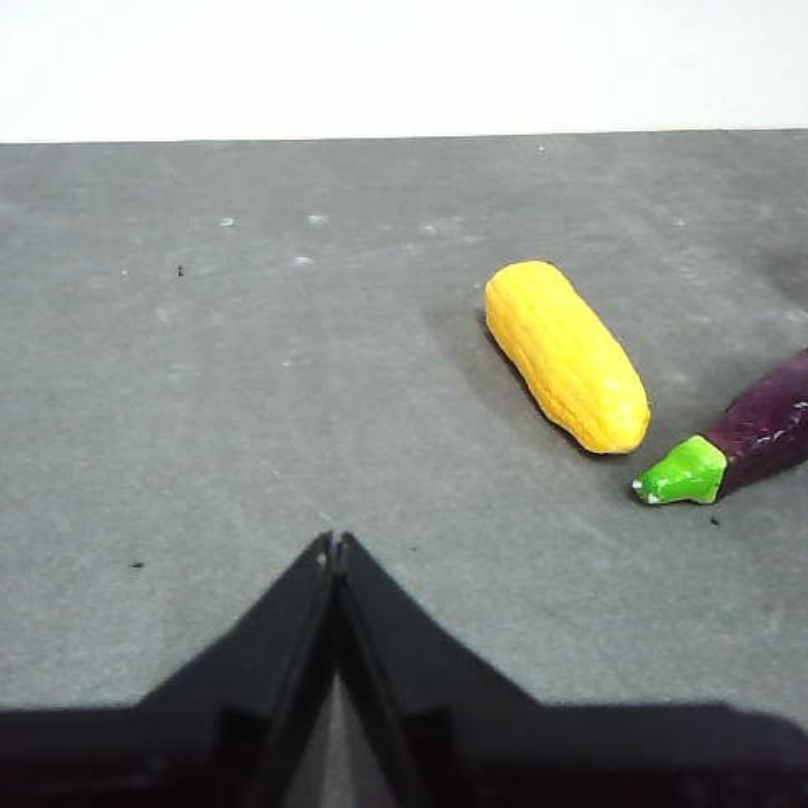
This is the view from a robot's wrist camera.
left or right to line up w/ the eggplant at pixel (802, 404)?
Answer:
Right.
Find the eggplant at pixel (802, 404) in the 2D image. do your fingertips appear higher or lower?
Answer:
Lower.
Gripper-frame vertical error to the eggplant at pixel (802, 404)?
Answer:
Down by 3.7cm.
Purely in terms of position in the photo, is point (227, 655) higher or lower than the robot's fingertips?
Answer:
Lower.
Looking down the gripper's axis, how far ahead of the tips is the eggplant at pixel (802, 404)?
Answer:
17.6cm.
